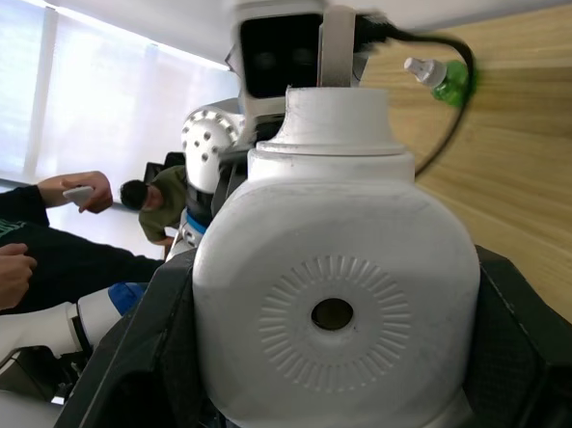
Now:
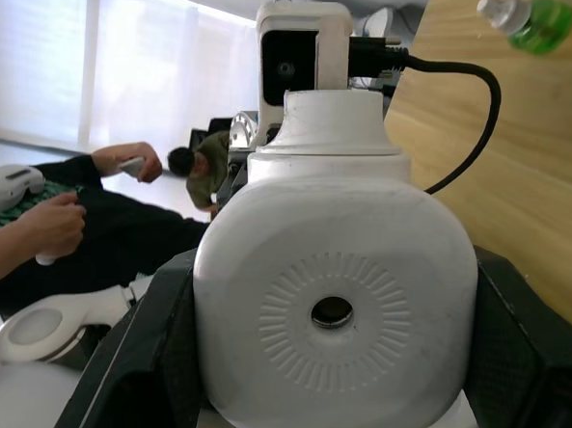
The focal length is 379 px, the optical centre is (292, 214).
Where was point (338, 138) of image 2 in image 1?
moved
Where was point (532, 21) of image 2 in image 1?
[448, 79]
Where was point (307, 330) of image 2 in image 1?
moved
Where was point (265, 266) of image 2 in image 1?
moved
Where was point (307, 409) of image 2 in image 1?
moved
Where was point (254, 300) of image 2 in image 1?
moved
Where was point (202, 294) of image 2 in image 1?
on the gripper
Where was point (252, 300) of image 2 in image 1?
moved
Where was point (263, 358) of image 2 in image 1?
moved
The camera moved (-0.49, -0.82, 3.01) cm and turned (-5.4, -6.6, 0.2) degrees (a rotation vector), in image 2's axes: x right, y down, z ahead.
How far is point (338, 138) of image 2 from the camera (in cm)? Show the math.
In image 1: it moved, so can't triangulate
Estimated depth: about 7.7 cm
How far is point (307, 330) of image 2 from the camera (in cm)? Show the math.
In image 1: it moved, so can't triangulate
Estimated depth: about 7.5 cm
